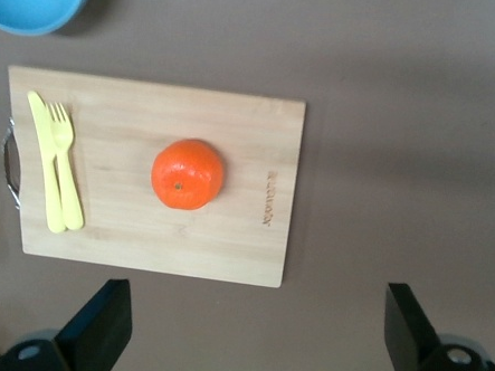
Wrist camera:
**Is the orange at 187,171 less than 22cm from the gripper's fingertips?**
no

